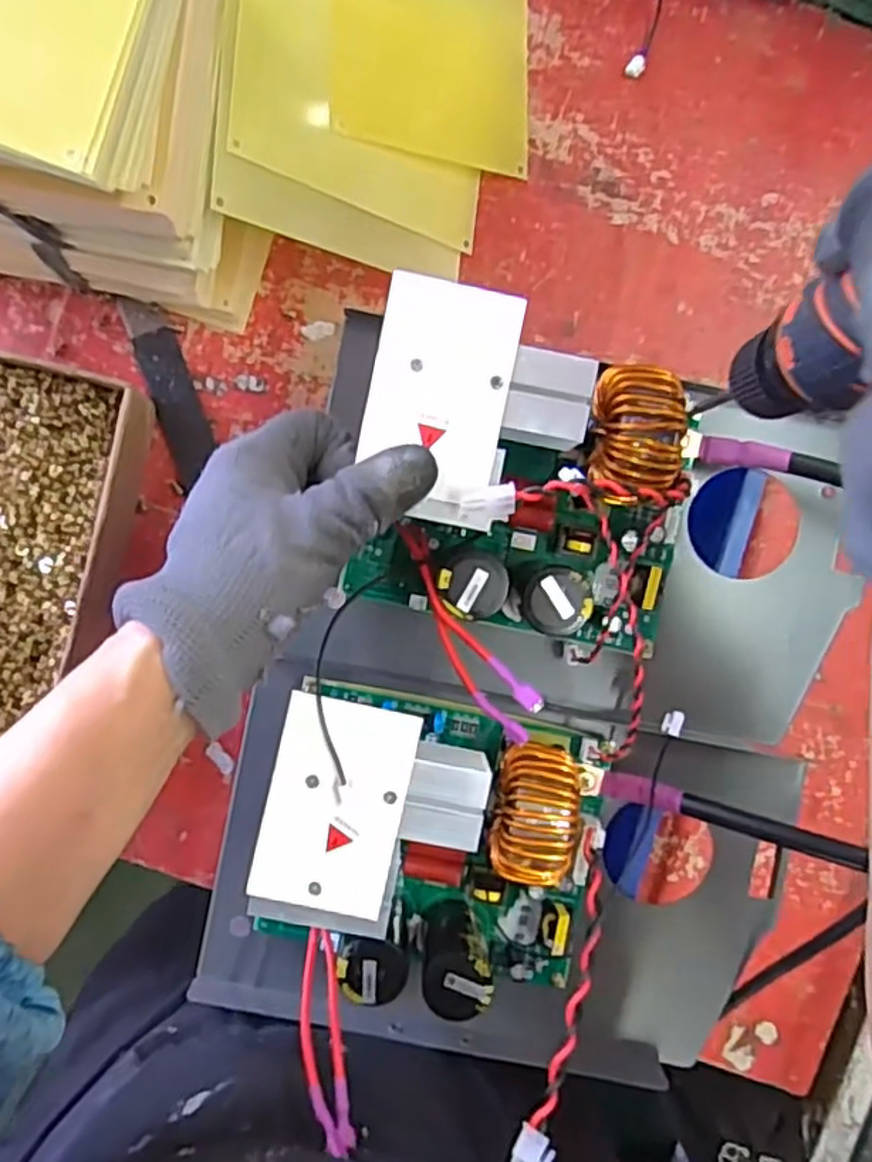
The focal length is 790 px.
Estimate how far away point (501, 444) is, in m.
0.295
